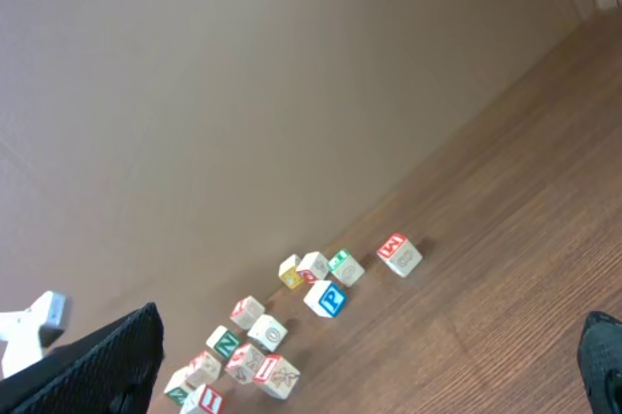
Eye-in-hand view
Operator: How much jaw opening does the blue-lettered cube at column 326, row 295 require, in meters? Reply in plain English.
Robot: The span of the blue-lettered cube at column 326, row 295 from edge to edge is 0.040 m.
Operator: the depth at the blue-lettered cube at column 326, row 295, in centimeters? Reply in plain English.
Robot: The blue-lettered cube at column 326, row 295 has a depth from the camera of 49.0 cm.
